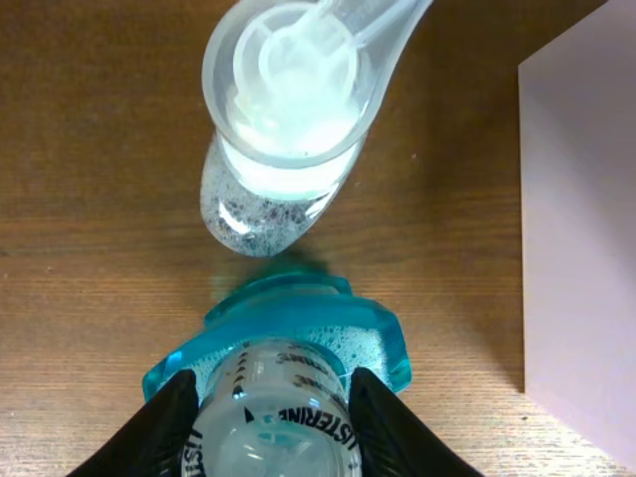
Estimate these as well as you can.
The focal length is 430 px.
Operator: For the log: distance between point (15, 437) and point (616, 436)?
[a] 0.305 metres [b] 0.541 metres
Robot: a
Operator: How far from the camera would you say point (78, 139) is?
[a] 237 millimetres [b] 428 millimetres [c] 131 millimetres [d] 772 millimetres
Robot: a
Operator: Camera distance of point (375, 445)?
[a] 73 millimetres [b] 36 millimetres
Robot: a
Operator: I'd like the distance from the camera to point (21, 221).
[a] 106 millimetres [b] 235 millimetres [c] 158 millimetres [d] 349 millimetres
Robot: b
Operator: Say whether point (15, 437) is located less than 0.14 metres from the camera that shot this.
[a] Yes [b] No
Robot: b
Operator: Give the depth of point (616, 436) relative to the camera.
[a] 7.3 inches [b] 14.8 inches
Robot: a
